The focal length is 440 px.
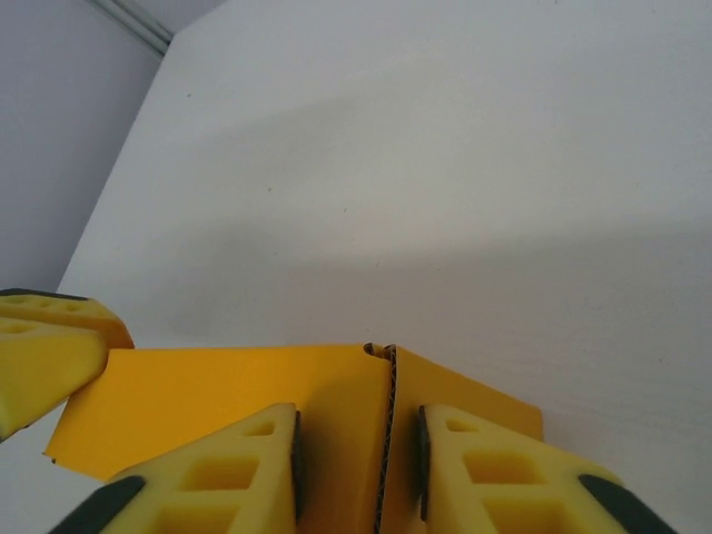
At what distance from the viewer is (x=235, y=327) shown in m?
0.280

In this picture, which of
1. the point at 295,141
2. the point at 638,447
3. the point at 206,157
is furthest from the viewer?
the point at 206,157

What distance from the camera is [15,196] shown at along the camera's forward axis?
535 millimetres

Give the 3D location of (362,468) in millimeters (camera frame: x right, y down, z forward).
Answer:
(1, 38, 81)

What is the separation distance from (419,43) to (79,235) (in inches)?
20.66

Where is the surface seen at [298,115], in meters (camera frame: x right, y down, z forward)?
(-0.046, -0.117, 0.335)

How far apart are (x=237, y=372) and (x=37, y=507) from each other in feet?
1.224

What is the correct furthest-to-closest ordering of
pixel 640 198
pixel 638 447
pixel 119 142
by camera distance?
pixel 119 142, pixel 640 198, pixel 638 447

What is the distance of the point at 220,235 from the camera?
1.101ft

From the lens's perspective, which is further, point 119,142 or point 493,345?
point 119,142

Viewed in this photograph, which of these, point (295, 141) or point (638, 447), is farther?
point (295, 141)

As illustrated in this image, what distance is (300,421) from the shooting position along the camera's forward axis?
0.094 m

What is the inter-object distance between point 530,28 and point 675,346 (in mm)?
175

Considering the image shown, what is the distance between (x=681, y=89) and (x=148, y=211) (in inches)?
17.16

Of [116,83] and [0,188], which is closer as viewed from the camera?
[0,188]

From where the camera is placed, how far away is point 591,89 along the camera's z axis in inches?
7.52

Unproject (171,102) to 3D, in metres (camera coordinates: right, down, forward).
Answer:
(-0.228, -0.200, 0.527)

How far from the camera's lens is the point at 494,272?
0.186 m

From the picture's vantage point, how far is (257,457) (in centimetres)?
7.0

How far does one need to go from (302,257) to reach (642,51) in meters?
0.196

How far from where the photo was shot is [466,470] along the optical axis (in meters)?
0.071

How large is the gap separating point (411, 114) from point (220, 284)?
173 mm

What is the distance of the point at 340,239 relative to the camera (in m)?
0.251
